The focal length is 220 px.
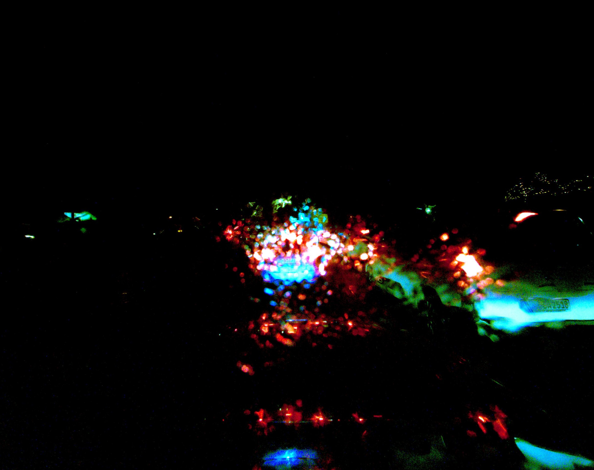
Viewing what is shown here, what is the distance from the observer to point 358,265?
9.79 meters

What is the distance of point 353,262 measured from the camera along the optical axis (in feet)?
32.7

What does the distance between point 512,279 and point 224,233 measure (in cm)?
3203

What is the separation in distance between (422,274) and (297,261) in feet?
9.94

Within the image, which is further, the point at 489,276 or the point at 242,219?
the point at 242,219

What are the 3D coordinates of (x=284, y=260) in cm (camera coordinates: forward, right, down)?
(569, -44, 67)

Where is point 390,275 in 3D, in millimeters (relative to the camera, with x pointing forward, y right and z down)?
(4643, 1872, 851)

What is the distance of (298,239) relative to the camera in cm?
591

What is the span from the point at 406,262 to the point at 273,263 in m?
3.16

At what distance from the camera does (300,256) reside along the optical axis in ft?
18.9

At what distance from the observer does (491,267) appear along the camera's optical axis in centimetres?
261

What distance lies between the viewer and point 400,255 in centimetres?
427

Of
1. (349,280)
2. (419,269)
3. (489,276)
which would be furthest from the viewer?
(349,280)

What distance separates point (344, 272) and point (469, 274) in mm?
6319

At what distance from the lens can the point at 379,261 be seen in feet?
17.6

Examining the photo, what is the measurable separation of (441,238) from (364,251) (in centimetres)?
700

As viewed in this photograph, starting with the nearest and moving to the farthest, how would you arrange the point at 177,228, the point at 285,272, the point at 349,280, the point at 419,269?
the point at 419,269 → the point at 285,272 → the point at 349,280 → the point at 177,228

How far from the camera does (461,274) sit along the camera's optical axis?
266cm

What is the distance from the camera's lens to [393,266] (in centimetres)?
450

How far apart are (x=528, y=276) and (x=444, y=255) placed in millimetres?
825

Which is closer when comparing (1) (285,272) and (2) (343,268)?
(1) (285,272)

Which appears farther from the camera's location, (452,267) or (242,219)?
(242,219)

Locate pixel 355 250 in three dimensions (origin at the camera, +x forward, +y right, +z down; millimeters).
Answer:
(9891, 2414, 742)
